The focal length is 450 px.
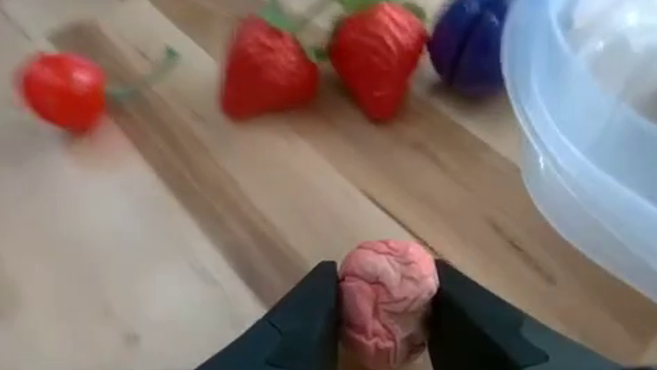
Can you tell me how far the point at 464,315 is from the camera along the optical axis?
0.075m

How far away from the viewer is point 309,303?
8.0 cm

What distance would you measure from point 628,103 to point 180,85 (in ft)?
0.510

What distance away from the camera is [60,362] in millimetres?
111

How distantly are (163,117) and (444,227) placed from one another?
0.103 m

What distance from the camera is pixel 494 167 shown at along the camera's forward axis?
14.1 cm

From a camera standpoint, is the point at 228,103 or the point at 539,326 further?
the point at 228,103

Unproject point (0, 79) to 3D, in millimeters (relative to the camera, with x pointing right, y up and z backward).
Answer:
(-126, 40, -178)

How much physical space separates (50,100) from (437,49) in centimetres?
12.5

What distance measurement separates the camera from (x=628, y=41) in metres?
0.164

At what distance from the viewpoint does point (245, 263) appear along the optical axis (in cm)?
12.5

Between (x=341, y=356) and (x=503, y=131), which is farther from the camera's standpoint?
(x=503, y=131)

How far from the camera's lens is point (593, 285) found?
0.381ft

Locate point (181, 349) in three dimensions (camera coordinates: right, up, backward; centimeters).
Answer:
(-3.6, -4.1, -11.2)

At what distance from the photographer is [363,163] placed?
0.145 metres

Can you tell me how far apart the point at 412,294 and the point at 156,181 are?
0.093 metres

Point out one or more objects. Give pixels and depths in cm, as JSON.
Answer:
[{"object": "red cherry", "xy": [64, 91], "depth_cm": 14.8}, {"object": "purple fruit", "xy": [471, 36], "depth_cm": 14.1}, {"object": "small pink wrinkled berry", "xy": [386, 298], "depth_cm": 8.9}]

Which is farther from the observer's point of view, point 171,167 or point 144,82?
point 144,82
